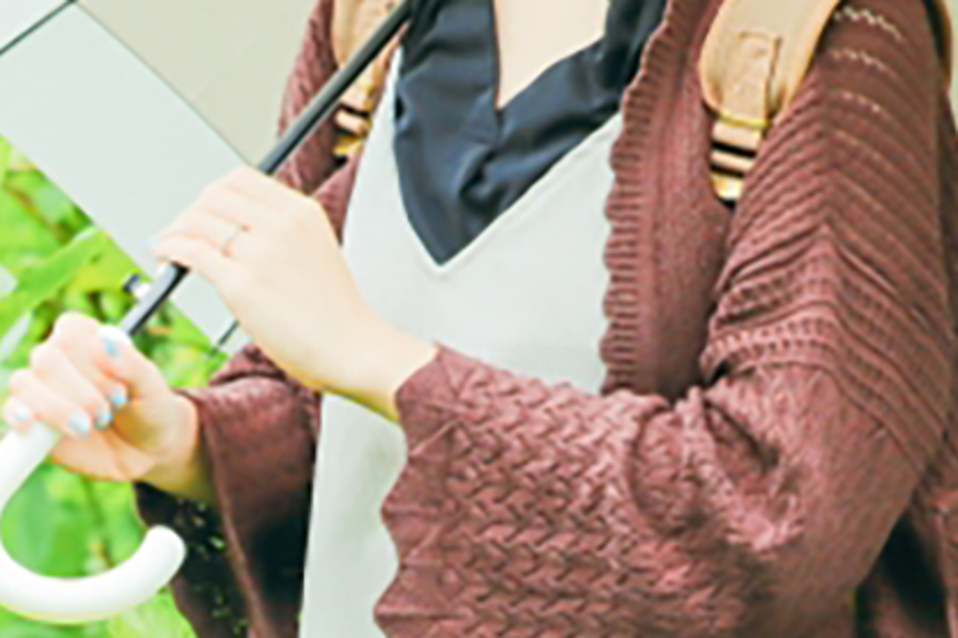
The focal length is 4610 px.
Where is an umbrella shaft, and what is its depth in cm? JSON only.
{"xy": [279, 153], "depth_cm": 247.0}
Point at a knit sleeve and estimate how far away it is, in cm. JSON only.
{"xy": [719, 459], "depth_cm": 219.7}
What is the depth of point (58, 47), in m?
2.706
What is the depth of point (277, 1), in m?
2.732
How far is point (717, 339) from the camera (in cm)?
223.0
